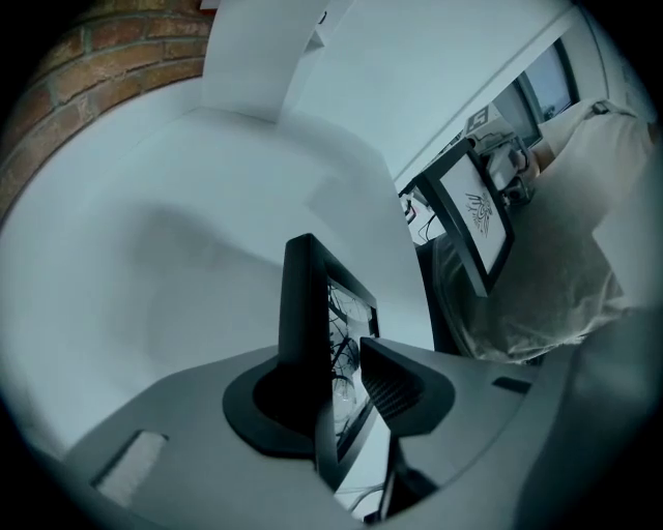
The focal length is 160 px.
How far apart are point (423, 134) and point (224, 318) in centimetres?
108.8

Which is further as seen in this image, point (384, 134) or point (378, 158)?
point (384, 134)

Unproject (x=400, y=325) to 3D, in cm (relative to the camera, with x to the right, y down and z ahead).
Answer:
(9.6, 9.1, 20.9)

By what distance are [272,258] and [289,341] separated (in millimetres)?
121

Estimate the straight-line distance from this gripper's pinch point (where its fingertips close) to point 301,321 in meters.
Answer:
0.055

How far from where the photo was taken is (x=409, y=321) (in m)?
0.221

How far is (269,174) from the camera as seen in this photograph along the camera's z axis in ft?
0.726

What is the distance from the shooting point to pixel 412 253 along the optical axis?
31.1 centimetres

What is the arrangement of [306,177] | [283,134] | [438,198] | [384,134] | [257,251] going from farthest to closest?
[384,134]
[283,134]
[306,177]
[257,251]
[438,198]

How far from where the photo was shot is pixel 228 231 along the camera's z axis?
155 mm

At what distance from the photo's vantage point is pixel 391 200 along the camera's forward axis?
0.378 metres

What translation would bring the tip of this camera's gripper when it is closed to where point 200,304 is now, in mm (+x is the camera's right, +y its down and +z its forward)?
(-129, -16, 4)

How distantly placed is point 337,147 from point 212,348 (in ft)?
1.672

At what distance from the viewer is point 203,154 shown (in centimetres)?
17.8

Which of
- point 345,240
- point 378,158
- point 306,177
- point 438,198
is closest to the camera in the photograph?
point 438,198

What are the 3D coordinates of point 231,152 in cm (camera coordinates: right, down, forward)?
(-17.5, -18.9, 20.6)

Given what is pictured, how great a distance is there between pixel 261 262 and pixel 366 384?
147 mm

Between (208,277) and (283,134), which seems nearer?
(208,277)

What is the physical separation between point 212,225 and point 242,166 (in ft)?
0.406

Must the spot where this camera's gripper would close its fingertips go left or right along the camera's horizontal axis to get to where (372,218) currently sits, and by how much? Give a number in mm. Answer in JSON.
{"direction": "right", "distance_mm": 65}

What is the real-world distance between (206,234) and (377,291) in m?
0.225

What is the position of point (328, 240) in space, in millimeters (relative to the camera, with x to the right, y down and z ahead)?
(-8, -31, 216)

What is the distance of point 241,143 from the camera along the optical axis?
0.744 feet

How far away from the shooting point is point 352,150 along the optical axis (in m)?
0.432

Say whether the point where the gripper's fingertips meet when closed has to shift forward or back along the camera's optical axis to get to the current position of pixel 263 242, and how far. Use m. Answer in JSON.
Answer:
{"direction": "forward", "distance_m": 0.060}

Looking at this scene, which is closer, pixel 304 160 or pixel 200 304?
pixel 200 304

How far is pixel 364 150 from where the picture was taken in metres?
0.485
